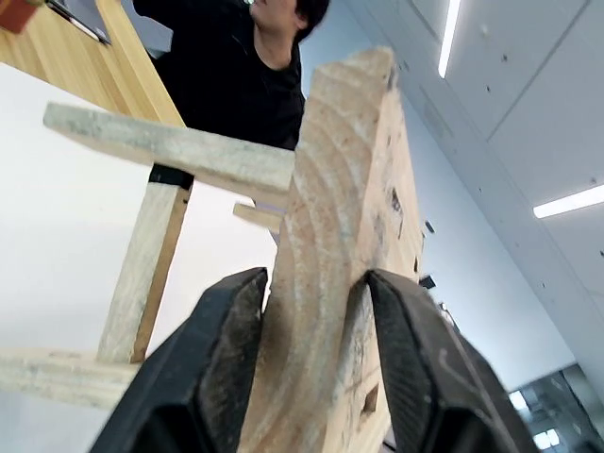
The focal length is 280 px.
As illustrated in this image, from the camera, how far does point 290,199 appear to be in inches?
3.81

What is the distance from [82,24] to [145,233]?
2.241 feet

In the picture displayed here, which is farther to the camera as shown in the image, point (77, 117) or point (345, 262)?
point (77, 117)

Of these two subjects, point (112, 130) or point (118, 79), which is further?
point (118, 79)

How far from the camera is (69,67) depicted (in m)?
0.45

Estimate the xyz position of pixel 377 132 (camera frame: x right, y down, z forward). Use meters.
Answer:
(0.022, -0.038, 0.095)

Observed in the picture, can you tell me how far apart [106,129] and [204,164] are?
5.2 centimetres

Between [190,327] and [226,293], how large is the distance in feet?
0.04

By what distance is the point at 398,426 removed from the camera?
0.07 m

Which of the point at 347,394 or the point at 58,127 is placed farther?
the point at 58,127

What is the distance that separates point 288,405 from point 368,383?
0.150ft

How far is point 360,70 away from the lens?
0.325 ft

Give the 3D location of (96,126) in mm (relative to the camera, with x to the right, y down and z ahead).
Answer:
(-100, -57, 134)

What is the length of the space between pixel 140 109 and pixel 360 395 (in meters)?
0.67

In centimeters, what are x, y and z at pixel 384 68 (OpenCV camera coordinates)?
(2.5, -6.1, 9.8)

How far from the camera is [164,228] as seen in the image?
130 mm

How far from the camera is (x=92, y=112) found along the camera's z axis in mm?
135

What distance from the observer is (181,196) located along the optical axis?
0.13 meters

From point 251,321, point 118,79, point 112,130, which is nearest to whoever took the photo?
point 251,321

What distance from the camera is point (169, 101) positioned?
2.346 feet

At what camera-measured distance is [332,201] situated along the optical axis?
9.4 cm

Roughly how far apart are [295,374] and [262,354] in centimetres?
1.2

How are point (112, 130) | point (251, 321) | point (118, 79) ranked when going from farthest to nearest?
point (118, 79), point (112, 130), point (251, 321)
